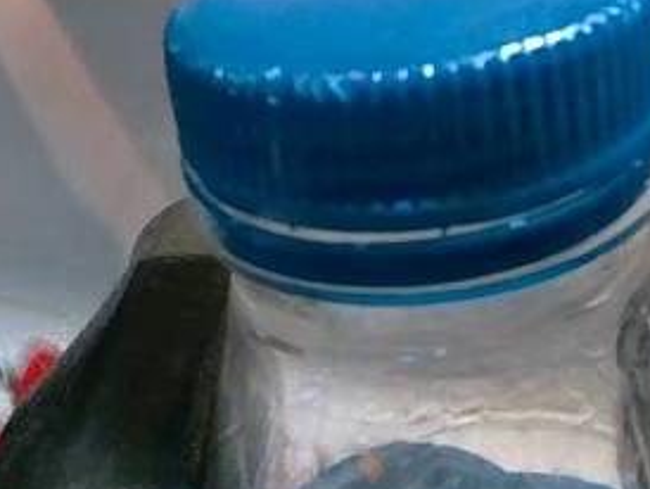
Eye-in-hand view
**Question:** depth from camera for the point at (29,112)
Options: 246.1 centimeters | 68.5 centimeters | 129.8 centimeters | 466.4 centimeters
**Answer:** 68.5 centimeters

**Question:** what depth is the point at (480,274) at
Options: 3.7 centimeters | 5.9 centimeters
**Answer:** 5.9 centimeters

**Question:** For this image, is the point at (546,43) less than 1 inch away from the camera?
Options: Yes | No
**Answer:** No

